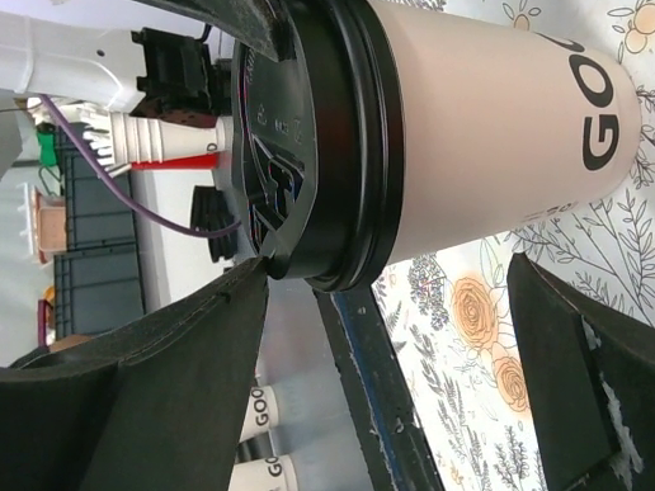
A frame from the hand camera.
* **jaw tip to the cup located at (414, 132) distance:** 0.050 meters
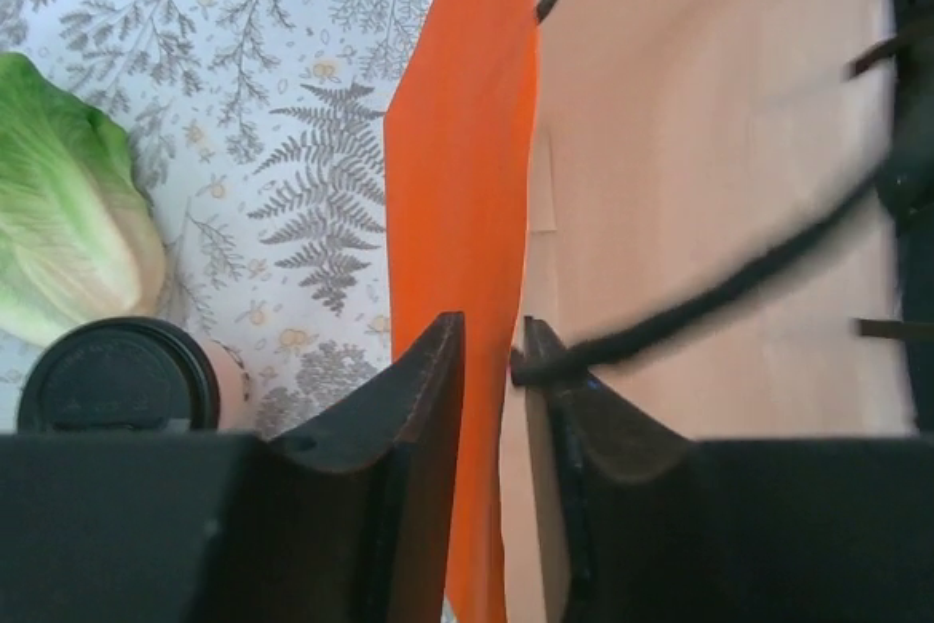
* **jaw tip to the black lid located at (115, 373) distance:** 0.226 meters
